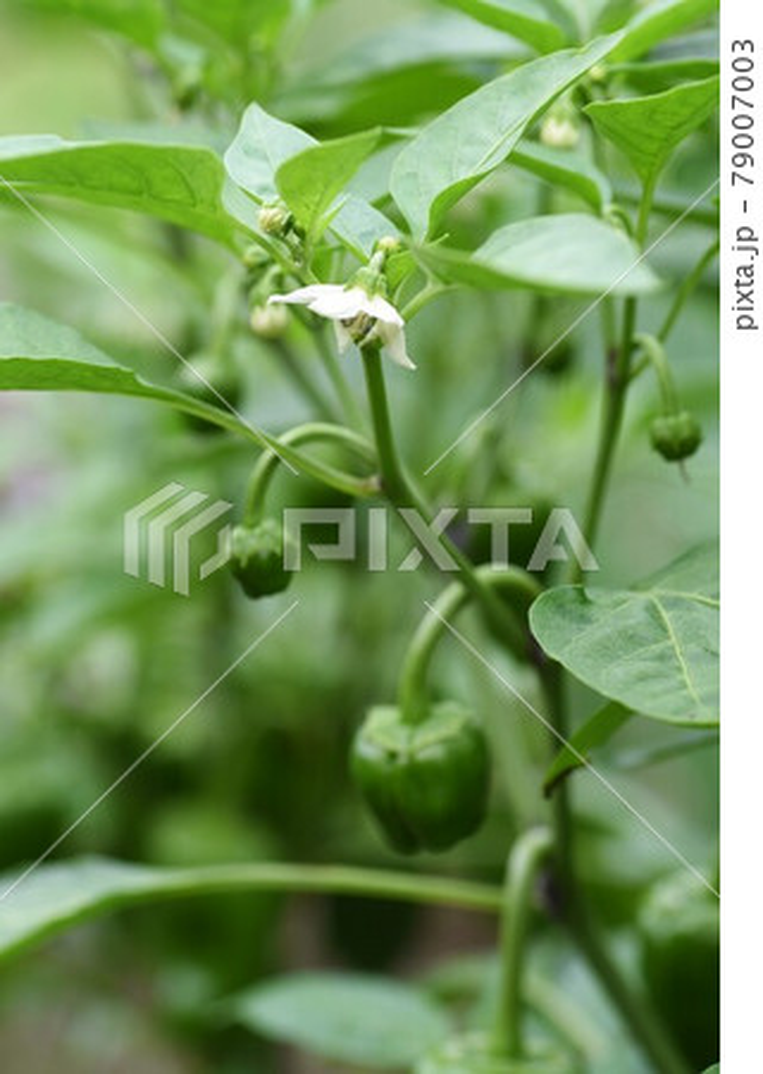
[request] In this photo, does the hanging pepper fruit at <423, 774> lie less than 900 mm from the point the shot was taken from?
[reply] Yes
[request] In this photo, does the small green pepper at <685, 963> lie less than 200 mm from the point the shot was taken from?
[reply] No
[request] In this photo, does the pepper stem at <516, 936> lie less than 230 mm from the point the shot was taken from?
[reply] No
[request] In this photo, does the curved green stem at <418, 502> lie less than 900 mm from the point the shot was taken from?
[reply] Yes
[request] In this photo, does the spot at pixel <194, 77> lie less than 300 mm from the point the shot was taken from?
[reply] No
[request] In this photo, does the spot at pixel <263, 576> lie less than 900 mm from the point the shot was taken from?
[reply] Yes
